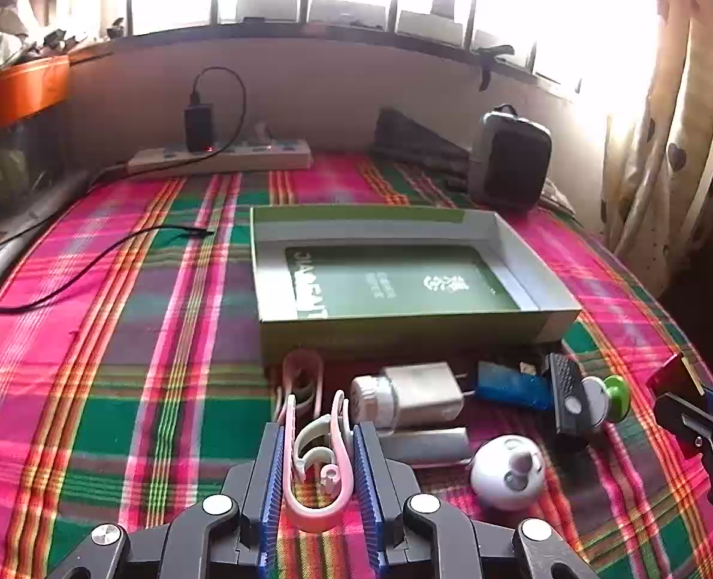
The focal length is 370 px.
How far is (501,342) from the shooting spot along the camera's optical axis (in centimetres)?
25.3

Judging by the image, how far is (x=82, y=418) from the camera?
0.158m

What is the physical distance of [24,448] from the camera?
13.0 cm

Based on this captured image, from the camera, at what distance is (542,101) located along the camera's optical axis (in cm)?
59.9

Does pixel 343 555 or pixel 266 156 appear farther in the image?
pixel 266 156

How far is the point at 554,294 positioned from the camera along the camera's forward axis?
0.286 metres

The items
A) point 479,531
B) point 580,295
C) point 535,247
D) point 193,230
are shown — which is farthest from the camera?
point 535,247

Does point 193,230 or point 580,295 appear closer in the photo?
point 193,230

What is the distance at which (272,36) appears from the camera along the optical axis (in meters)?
0.472

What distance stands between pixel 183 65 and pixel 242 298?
17.97 inches

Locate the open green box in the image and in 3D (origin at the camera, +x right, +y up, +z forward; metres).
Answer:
[399,265], at (0.038, 0.021, 0.319)

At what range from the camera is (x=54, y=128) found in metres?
0.401

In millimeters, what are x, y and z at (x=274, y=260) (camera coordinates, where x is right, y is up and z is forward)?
(-67, 25, 299)

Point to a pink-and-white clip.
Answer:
[316, 469]

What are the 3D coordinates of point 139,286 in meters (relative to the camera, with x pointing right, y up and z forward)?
(-0.169, 0.007, 0.256)

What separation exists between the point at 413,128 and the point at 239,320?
0.471 m

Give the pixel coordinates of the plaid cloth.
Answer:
(76, 410)

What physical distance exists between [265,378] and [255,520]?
0.473ft

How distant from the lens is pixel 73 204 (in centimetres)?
37.4

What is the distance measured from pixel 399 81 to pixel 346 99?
0.312 ft
